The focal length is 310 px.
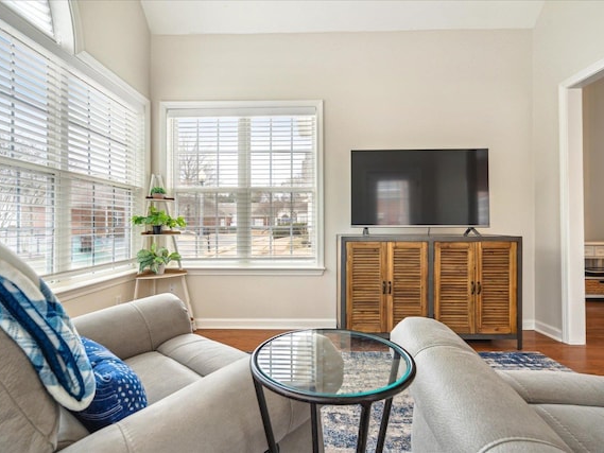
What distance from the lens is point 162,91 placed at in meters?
3.10

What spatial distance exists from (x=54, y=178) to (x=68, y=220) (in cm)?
29

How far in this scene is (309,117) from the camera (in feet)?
10.2

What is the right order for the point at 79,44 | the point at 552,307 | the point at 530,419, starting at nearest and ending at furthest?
the point at 530,419 → the point at 79,44 → the point at 552,307

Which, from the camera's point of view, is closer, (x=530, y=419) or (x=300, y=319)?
(x=530, y=419)

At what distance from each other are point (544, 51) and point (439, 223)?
1.92 metres

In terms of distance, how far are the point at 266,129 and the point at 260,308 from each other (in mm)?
1802

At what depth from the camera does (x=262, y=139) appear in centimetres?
312

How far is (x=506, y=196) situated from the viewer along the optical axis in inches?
118

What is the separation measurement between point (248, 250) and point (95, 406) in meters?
2.42

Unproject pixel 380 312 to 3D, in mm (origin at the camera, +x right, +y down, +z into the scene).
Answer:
(664, 726, 2574)

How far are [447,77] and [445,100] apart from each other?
0.72 ft

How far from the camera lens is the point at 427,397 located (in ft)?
2.37

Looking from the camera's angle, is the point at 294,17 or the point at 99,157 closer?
the point at 99,157

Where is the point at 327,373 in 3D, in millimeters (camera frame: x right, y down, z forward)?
(77, 446, 925)

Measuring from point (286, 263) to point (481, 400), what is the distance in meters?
2.57

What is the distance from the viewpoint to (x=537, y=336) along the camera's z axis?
2.79 metres

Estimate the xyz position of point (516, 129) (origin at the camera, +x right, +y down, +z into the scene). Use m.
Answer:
(2.10, -0.95, 2.97)

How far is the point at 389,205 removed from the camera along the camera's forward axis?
2.79 m

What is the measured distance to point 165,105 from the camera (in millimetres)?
3095

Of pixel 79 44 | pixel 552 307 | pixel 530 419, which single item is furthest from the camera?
pixel 552 307

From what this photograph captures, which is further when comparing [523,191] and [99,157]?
[523,191]

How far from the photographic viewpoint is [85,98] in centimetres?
233
